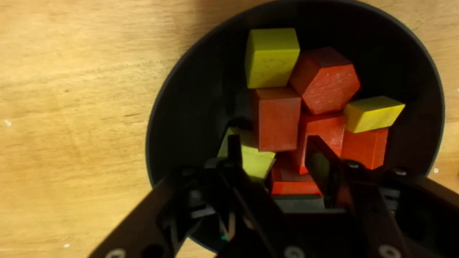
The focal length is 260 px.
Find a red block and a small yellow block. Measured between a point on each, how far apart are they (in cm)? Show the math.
Red block: at (279, 123), depth: about 16.9 cm
Small yellow block: at (375, 114), depth: about 16.6 cm
Difference in the image plane: about 6.0 cm
Depth difference = 16.9 - 16.6 = 0.3 cm
Total distance = sqrt(difference in the image plane^2 + depth difference^2) = sqrt(6.0^2 + 0.3^2) = 6.0 cm
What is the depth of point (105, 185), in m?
0.228
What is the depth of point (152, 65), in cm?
18.9
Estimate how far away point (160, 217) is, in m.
0.089
